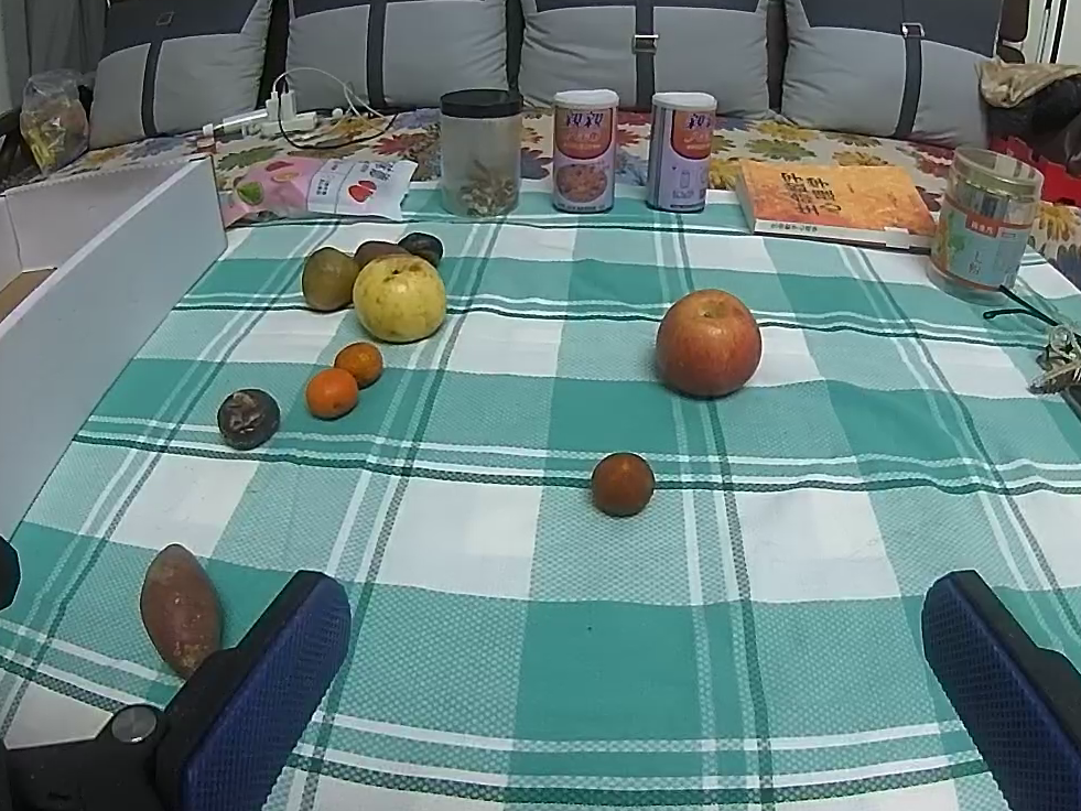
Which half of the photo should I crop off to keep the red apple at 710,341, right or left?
Left
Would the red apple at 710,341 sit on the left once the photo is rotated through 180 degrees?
Yes
